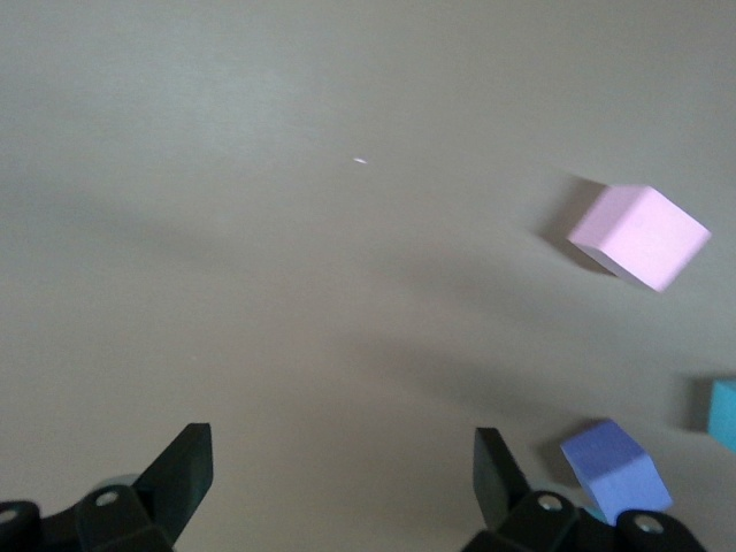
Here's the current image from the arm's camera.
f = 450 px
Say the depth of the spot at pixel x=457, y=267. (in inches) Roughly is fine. 16 inches
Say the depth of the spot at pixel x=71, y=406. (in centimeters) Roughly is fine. 43 centimeters
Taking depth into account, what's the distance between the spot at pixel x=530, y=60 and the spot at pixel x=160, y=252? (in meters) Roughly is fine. 0.36 meters
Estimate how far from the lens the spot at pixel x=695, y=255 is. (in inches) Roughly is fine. 16 inches
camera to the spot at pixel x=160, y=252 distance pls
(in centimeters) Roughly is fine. 40 centimeters
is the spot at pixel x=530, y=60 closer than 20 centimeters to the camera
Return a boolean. False
